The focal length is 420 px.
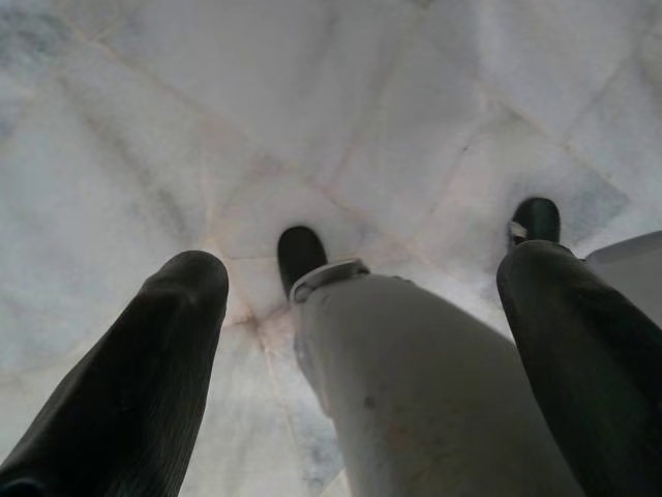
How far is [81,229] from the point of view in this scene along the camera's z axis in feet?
1.867

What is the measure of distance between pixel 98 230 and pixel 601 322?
62.1cm

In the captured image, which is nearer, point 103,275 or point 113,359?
point 113,359

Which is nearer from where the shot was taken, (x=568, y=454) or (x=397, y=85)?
(x=568, y=454)

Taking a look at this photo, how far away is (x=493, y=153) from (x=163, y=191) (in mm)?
457

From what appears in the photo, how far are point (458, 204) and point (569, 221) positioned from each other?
0.541 ft

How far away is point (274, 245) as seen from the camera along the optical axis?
58.3 centimetres

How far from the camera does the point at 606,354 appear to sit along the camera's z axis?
6.5cm

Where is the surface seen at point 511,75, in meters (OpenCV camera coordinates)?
(0.244, -0.238, 0.576)

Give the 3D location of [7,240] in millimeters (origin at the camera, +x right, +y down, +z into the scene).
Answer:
(-444, -9, 569)

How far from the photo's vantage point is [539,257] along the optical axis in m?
0.091

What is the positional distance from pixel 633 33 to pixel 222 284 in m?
0.717

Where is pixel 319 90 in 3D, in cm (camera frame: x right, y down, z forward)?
(-2.0, -21.1, 56.4)

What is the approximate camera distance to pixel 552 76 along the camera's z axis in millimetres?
579

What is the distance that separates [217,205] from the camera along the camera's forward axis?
1.879ft

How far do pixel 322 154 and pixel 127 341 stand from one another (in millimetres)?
527

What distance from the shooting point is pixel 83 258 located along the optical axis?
1.882 feet

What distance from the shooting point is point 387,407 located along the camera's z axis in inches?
4.26

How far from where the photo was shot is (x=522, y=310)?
8.9 centimetres

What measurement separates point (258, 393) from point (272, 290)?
15.2 centimetres

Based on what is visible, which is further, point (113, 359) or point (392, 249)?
point (392, 249)
